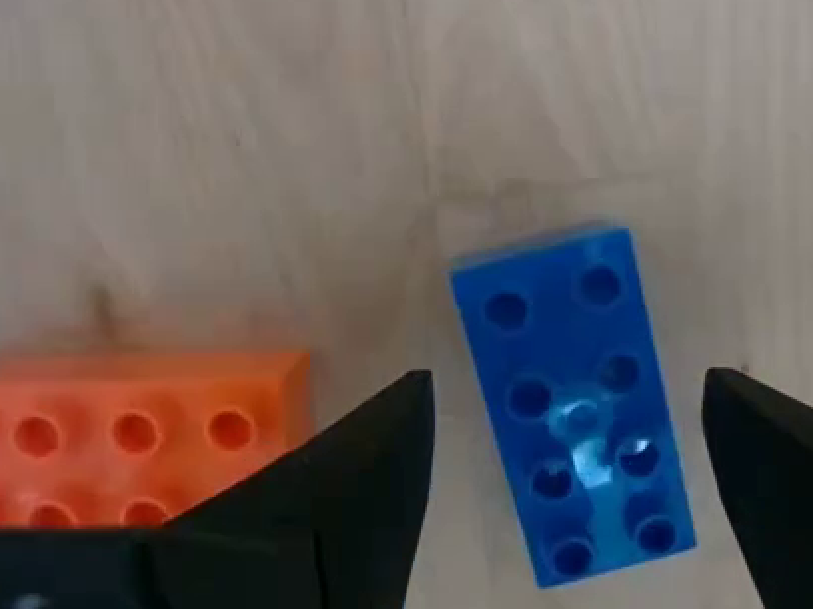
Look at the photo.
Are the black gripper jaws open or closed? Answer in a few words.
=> Open
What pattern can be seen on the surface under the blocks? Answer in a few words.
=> Pale wood grain
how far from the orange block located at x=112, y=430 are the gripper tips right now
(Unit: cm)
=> Approximately 7.6 centimetres.
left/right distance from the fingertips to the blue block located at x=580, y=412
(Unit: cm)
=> Right 0.3 centimetres.
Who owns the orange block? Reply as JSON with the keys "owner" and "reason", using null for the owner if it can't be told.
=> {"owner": null, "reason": "The photo doesn't show who owns the orange block."}
